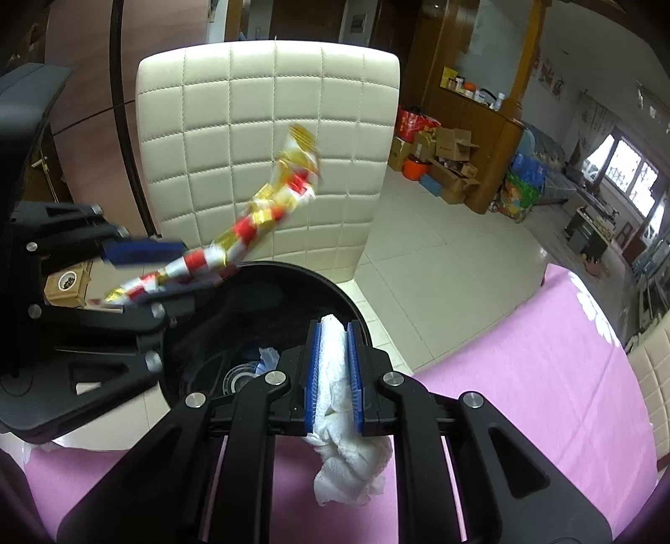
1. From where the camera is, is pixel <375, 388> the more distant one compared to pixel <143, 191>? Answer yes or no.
No.
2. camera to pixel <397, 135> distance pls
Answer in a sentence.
Looking through the camera, pixel <397, 135> is about 201 cm away.
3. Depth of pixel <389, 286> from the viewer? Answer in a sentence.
In this image, the depth of pixel <389, 286> is roughly 124 cm.
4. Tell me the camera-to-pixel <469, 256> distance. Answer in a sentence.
Measured from the camera, pixel <469, 256> is 149 cm away.
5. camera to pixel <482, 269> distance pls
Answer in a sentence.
Along the camera's viewing axis, pixel <482, 269> is 143 cm out.
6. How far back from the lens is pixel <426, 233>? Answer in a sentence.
In this image, the depth of pixel <426, 233> is roughly 157 cm.
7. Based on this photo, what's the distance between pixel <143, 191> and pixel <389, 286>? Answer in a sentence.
The distance separating pixel <143, 191> and pixel <389, 286> is roughly 132 cm.
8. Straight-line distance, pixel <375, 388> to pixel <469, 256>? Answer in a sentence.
The estimated distance from pixel <469, 256> to pixel <375, 388> is 165 cm.
